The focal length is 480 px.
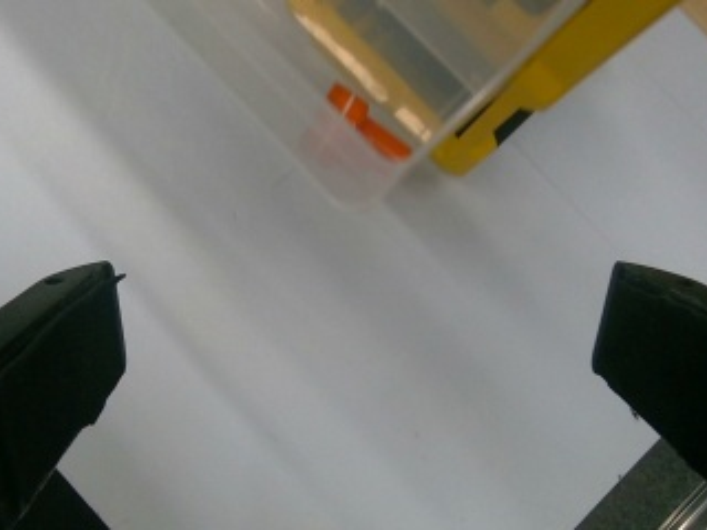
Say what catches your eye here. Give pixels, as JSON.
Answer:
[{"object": "drawer", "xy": [370, 122]}]

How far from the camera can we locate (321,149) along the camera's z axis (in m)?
0.309

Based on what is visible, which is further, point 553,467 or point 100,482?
point 553,467

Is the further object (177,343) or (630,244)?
(630,244)

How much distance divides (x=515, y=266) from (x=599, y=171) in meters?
0.086

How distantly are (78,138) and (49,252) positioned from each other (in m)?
0.075

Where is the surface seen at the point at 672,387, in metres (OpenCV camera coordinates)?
(0.049, 0.019, 0.078)

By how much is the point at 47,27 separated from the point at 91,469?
0.919ft

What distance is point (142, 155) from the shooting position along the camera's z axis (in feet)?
0.968

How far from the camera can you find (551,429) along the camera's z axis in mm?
312

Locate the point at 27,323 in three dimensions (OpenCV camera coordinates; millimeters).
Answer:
(-45, 8, 63)

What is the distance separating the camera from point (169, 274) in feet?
0.958

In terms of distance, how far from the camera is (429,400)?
12.00 inches

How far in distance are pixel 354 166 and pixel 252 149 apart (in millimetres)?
66

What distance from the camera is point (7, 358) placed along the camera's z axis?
0.057 meters

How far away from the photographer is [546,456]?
0.311m

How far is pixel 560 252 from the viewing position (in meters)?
0.321

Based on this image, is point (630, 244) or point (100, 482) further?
point (630, 244)
